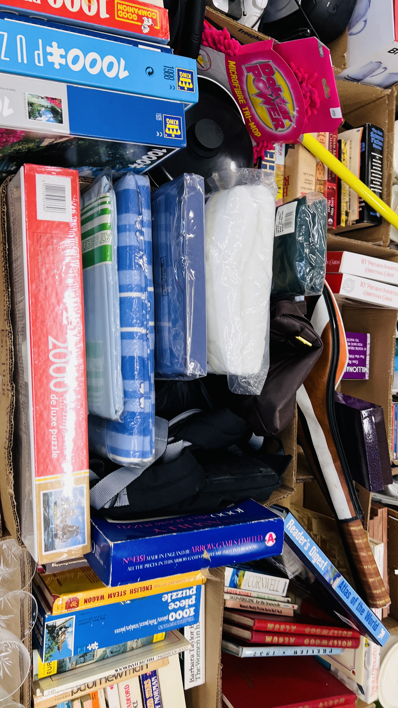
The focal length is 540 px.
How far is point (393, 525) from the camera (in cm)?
98.1
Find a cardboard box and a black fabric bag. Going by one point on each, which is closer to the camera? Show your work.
Cardboard box: at (382, 117), depth ~ 89.5 cm
Black fabric bag: at (199, 468), depth ~ 57.3 cm
Comparison: 57.3 < 89.5
Closer: black fabric bag
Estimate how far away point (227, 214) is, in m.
0.540
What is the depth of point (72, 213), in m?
0.474
